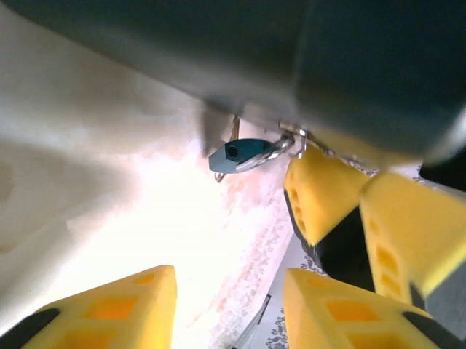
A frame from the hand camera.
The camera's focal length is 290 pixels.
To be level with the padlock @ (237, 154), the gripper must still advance 3.7 centimeters.
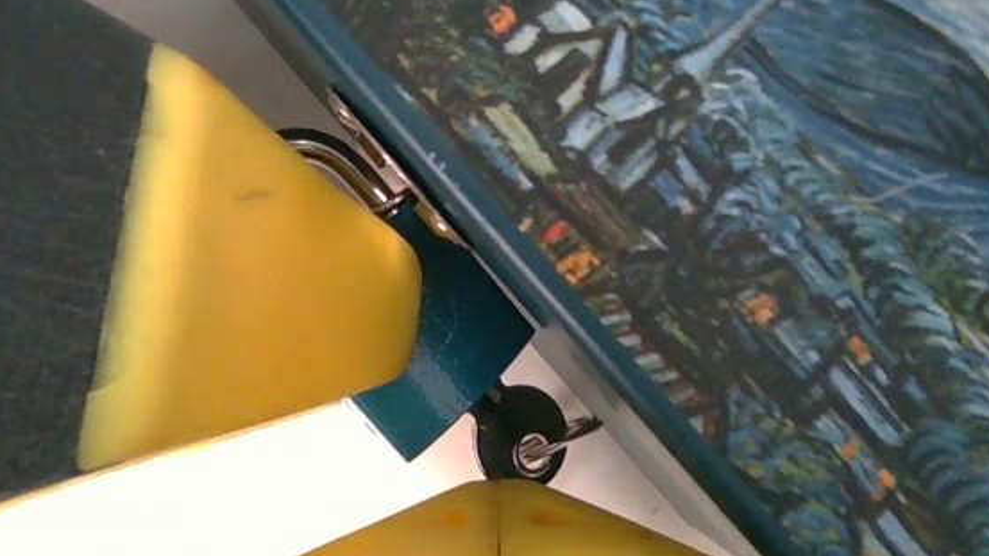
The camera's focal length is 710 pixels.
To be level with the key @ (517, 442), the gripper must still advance 2.4 centimeters.
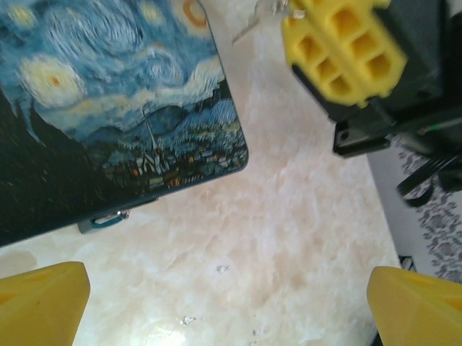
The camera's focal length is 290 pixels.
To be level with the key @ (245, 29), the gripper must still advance 34.1 centimeters.
